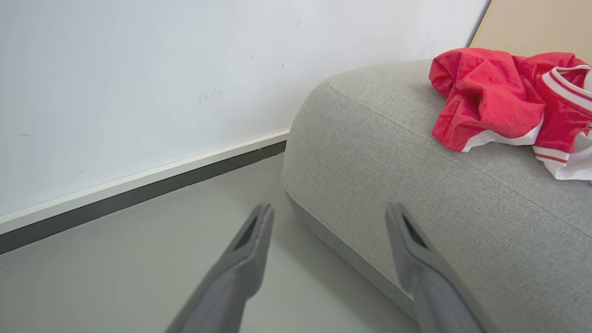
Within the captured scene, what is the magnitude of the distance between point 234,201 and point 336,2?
54.3 centimetres

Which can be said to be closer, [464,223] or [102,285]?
[464,223]

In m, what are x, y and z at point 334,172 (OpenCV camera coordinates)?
(0.061, 0.010, 0.436)

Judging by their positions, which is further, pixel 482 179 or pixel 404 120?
pixel 404 120

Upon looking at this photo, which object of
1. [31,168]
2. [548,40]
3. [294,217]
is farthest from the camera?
[548,40]

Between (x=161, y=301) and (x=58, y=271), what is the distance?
17.8 cm

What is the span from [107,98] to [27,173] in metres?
0.17

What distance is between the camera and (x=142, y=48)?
47.2cm

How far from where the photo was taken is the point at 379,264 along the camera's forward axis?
42.1 cm

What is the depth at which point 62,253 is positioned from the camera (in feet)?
1.59

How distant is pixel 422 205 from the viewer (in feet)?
1.13

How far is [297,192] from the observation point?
1.691 feet

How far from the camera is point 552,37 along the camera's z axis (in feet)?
3.50

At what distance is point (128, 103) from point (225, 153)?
0.791 ft

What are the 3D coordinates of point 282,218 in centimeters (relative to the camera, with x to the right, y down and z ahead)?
(-3.0, 12.1, 63.7)

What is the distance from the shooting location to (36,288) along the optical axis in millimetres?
428

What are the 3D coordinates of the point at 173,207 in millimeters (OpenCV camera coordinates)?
(-262, 89, 616)

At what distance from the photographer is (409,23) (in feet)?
3.13

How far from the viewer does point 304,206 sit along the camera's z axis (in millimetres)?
512

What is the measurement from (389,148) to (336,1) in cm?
49.2

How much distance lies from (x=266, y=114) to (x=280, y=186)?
0.19m

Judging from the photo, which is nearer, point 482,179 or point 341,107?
point 482,179

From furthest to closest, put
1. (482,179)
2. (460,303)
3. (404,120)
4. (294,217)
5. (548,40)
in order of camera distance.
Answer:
(548,40)
(294,217)
(404,120)
(482,179)
(460,303)
